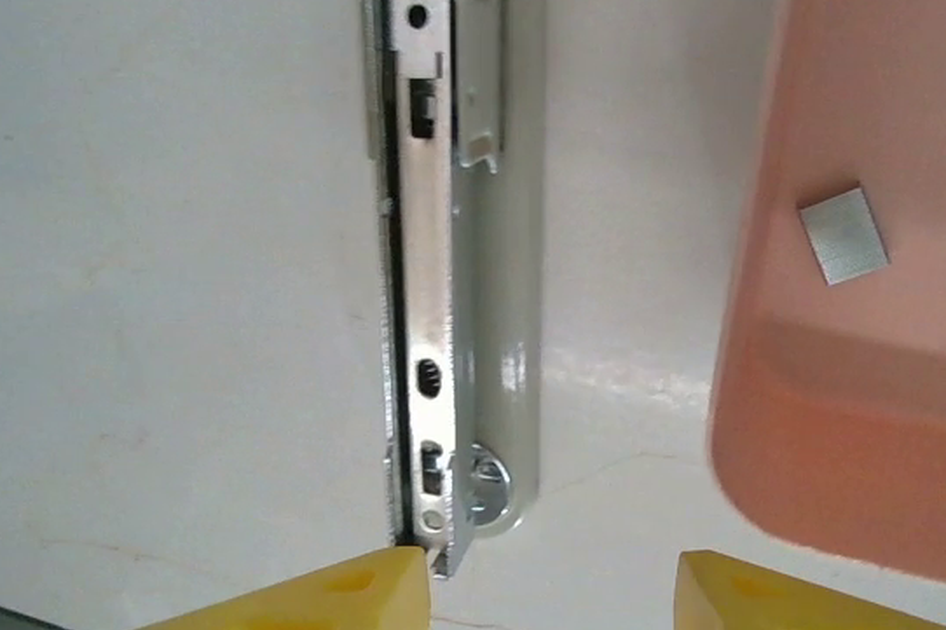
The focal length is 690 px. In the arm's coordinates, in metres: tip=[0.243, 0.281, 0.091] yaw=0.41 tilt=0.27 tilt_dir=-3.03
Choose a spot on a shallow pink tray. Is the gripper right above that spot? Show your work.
Shallow pink tray: pixel (898, 442)
Going straight down, the gripper lands at: (634, 361)
Gap right in the image ≈ 0.058 m
Gap up in the image ≈ -0.010 m
Image right, in the arm's axes = (cos(yaw), sin(yaw)) = (cos(0.41), sin(0.41)) = (0.917, 0.399)
Image up, in the arm's axes = (-sin(yaw), cos(yaw)) = (-0.399, 0.917)
Move = gap right * image right + gap up * image up = 0.058 * (0.917, 0.399) + (-0.010) * (-0.399, 0.917) = (0.057, 0.014) m
Goal = tip + move = (0.243, 0.281) + (0.057, 0.014) = (0.300, 0.295) m
Length of the move = sqrt(0.057^2 + 0.014^2) = 0.059 m
Lined up (within 0.02 m)? 0.059 >= 0.02, so no
